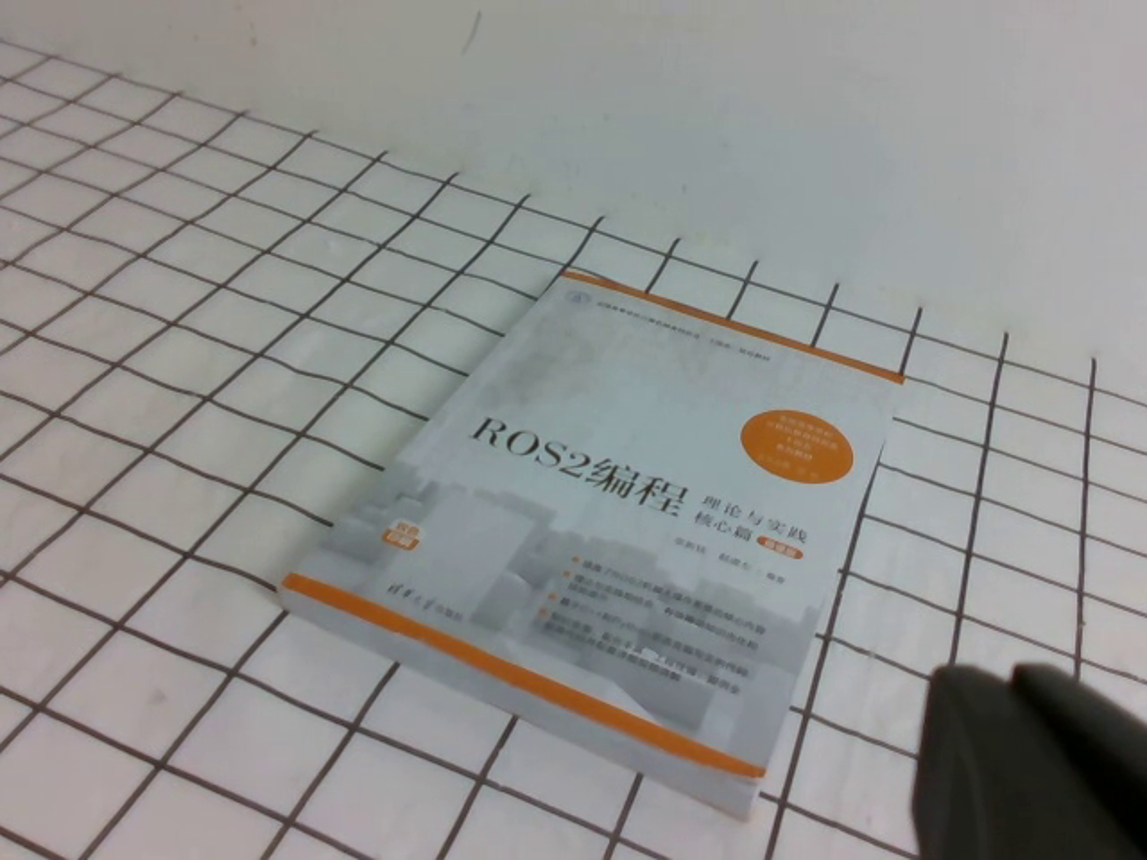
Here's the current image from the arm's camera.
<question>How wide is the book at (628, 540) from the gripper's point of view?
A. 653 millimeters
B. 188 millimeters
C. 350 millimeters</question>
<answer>B. 188 millimeters</answer>
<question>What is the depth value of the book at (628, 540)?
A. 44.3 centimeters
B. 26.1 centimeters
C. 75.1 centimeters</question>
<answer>A. 44.3 centimeters</answer>
